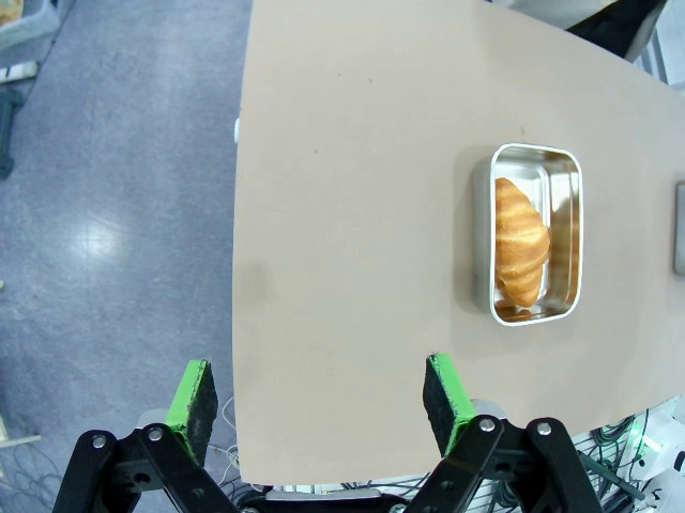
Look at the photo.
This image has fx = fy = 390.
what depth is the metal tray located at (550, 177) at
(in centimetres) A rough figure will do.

Roughly 41 centimeters.

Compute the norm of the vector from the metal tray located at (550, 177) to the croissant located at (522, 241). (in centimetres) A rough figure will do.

Roughly 11 centimeters.

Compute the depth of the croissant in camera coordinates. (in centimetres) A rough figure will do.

Roughly 37 centimeters.

